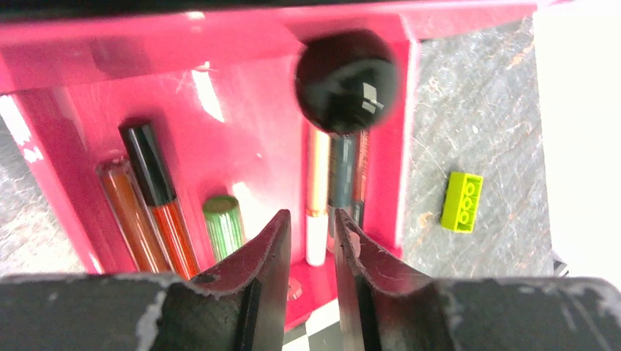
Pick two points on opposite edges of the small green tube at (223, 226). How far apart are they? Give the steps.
True size ≈ 1.7 cm
Opposite edges: (208, 230), (241, 223)
Size in pixels = sqrt((241 - 208)^2 + (230 - 223)^2) = 34 px
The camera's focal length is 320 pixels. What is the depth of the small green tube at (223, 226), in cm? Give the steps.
Distance from the camera = focal length * true size / size in pixels = 320 * 1.7 / 34 = 16.0 cm
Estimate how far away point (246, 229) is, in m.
0.182
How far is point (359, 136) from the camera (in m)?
0.195
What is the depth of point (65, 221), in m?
0.108
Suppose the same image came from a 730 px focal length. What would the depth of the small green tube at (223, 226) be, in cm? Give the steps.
Distance from the camera = focal length * true size / size in pixels = 730 * 1.7 / 34 = 36.5 cm
